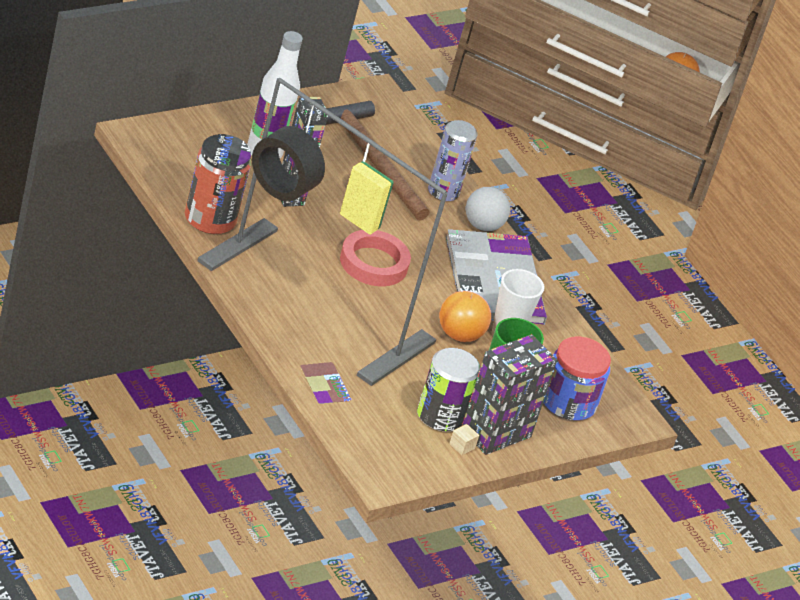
In camera coordinates, the card located at [325, 383] has a depth of 5.08 m.
The straight-line distance between the box located at [509, 393] and the card located at [325, 383] is 0.30 m.
The camera sees the box located at [509, 393] at a depth of 4.97 m.
The camera sees the can located at [453, 159] at a depth of 5.43 m.
The camera is separated from the spot at pixel [510, 308] by 5.19 m.
Checking the spot at pixel [380, 273] against the spot at pixel [641, 378], the farther from the camera turns out to be the spot at pixel [641, 378].
